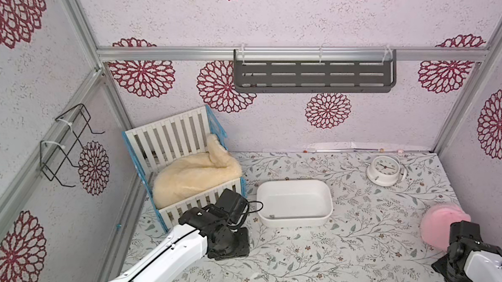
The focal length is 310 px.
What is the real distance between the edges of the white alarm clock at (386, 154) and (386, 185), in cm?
12.4
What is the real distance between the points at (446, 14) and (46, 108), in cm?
109.4
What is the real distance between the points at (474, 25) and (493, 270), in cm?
73.7
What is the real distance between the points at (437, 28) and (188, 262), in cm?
93.5
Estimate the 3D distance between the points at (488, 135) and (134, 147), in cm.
114.8
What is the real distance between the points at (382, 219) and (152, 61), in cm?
90.5
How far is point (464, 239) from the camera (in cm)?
65.2
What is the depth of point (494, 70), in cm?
95.9
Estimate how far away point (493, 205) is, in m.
0.97
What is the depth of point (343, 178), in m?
1.16
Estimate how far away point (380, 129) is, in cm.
121.5
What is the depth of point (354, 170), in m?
1.19
